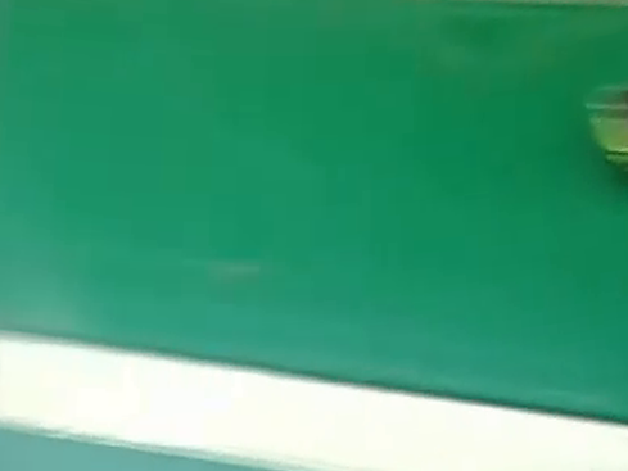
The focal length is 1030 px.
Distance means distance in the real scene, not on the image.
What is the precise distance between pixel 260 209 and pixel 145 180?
0.270ft

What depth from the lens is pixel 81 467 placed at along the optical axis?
430 millimetres

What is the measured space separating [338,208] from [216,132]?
4.01 inches

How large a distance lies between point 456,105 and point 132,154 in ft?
0.75

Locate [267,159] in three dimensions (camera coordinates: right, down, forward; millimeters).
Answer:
(-33, -54, 727)

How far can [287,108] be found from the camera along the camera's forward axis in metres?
0.73

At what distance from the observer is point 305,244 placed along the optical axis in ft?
2.36

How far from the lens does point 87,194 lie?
709mm

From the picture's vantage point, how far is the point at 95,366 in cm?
47.2

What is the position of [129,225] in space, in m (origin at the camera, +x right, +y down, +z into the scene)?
(-0.128, -0.007, 0.715)

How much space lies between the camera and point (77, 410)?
462mm

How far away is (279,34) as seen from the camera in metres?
0.73

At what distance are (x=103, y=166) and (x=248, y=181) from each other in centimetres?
10.1

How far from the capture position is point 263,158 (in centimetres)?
72.7

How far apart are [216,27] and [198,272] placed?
0.572 feet

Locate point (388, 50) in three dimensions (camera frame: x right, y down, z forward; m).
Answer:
(0.053, -0.131, 0.720)

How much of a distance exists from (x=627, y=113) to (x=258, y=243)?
30.0cm

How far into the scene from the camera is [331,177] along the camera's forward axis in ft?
2.37
